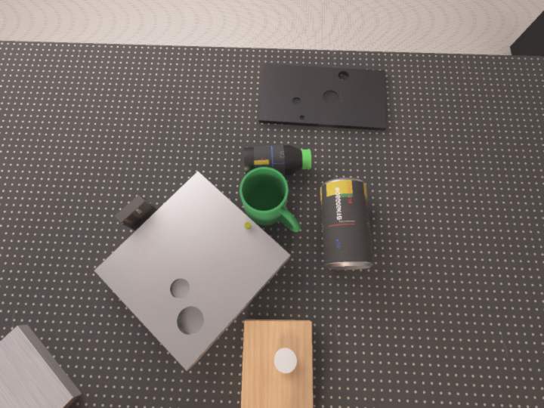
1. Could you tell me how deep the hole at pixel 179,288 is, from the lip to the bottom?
~0.01 m
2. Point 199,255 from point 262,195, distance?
~0.13 m
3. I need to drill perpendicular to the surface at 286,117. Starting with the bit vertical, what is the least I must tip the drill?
~1°
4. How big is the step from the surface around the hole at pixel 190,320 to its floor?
~0.02 m
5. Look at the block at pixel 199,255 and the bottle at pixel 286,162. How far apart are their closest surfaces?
~0.05 m
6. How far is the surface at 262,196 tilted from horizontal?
~0°
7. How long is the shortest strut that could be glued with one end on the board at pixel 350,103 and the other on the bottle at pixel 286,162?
~0.05 m
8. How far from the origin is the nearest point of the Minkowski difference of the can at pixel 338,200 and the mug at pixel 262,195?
~0.03 m
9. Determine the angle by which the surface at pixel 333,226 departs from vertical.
~48°
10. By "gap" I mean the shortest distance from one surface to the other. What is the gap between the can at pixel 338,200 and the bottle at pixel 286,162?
~0.03 m
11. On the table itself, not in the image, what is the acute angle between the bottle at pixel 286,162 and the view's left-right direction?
~3°
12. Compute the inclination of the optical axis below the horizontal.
~74°
